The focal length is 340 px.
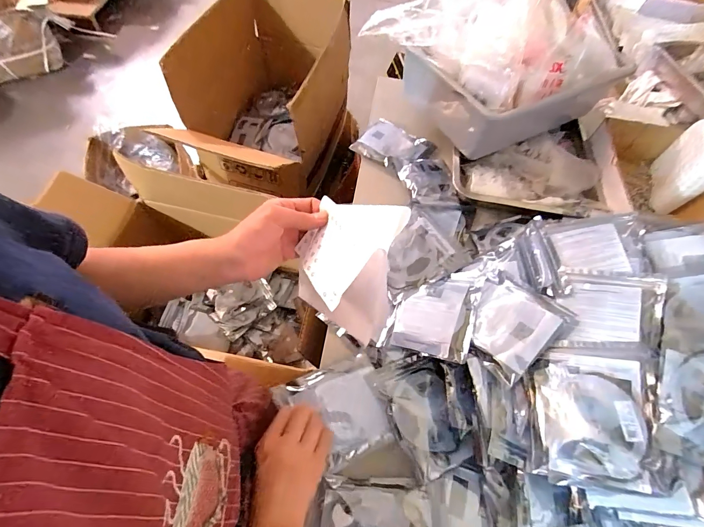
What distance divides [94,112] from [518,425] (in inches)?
106.67

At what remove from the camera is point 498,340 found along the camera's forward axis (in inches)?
17.62

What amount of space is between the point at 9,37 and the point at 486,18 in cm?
251.9

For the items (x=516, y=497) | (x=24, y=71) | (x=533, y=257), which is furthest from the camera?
(x=24, y=71)

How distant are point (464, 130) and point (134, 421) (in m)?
0.777

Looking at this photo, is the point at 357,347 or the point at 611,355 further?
the point at 357,347

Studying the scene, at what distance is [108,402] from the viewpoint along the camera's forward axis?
19.5 centimetres

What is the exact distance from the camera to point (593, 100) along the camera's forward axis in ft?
2.335

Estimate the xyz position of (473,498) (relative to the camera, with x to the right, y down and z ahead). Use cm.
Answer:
(15.2, 29.4, 42.4)

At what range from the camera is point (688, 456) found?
334mm

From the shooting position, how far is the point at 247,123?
42.67 inches

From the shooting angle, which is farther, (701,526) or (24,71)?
(24,71)

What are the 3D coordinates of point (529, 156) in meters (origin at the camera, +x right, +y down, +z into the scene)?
(0.352, -0.211, 0.672)

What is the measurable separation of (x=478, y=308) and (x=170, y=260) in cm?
39.6

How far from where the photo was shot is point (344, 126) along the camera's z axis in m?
1.172

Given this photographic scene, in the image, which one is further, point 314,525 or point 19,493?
point 314,525

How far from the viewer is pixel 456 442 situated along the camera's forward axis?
0.449 metres

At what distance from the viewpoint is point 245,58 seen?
106.9cm

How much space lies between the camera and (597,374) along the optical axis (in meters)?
0.389

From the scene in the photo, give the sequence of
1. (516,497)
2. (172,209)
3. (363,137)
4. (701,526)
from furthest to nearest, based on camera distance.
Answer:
1. (172,209)
2. (363,137)
3. (516,497)
4. (701,526)

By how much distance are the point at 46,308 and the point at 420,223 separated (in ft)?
1.651

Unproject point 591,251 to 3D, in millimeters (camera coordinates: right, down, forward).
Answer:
(327, -17, 464)

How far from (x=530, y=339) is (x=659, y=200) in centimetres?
52.0
